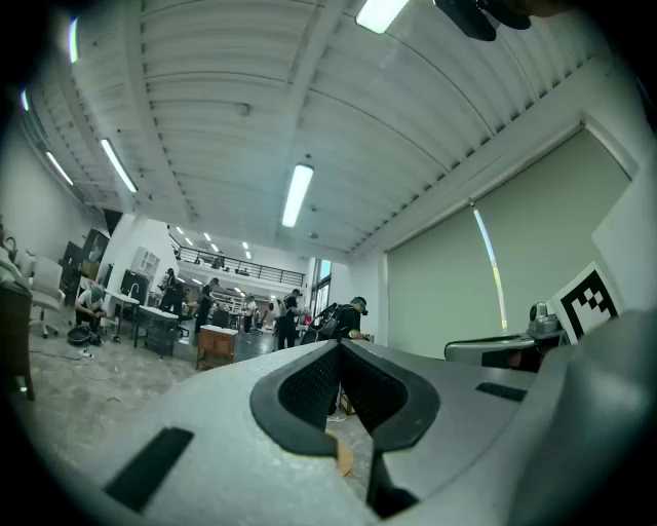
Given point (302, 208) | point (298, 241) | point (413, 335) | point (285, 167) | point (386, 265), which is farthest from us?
point (298, 241)

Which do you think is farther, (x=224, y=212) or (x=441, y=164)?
(x=224, y=212)

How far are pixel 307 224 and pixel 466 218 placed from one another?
8.220 feet

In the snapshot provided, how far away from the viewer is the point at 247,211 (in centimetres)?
248.5

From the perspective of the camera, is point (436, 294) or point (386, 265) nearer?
point (436, 294)

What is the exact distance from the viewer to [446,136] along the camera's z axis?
1.122 m

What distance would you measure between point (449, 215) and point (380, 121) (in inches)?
56.78

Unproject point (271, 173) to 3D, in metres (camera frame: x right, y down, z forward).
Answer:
(-0.806, -1.170, 1.767)

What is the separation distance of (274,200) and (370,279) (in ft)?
7.051

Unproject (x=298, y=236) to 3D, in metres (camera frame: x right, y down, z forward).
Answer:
(-0.767, -0.577, 3.263)

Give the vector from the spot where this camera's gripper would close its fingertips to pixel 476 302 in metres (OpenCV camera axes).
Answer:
(1.547, 0.371, 1.211)

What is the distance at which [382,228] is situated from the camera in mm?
2679

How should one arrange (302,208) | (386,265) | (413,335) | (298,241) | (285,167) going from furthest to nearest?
1. (298,241)
2. (386,265)
3. (302,208)
4. (413,335)
5. (285,167)

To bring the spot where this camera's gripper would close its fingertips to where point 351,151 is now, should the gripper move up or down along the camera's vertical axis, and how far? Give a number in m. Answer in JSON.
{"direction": "up", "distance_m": 1.279}

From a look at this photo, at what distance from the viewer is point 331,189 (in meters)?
2.027

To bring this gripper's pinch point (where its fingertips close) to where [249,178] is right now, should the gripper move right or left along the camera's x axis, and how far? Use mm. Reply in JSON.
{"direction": "left", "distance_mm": 1160}

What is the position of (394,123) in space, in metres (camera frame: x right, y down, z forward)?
(0.581, -1.345, 1.140)

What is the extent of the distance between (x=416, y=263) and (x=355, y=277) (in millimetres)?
1421

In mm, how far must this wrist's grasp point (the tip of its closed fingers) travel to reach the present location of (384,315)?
2637

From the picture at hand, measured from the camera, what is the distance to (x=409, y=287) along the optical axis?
7.417ft

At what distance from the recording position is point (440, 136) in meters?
1.140

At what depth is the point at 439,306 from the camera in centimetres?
173.1

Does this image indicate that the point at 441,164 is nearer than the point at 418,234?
Yes

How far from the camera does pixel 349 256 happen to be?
374.9cm

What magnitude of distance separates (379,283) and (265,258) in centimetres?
416.3

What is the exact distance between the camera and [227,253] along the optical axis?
484.6 centimetres

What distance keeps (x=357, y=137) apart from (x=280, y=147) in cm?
82.4
